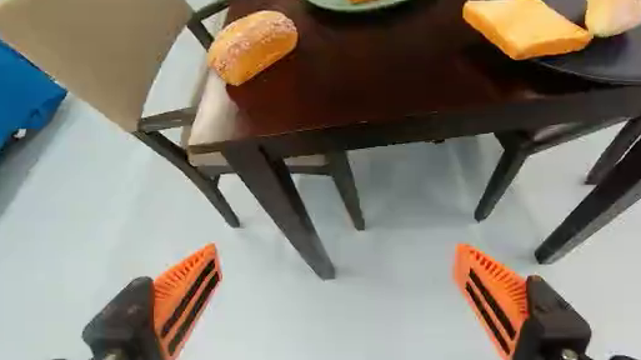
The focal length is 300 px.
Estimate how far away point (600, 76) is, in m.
0.32
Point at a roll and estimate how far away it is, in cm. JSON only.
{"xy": [619, 0], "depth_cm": 32.3}
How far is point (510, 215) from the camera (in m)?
1.00
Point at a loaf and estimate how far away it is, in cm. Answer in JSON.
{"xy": [253, 45], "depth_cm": 40.4}
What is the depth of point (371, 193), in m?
1.13
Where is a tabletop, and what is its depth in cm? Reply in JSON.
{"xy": [361, 70], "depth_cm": 40.7}
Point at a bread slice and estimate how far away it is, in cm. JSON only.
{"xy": [525, 26], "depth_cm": 35.0}
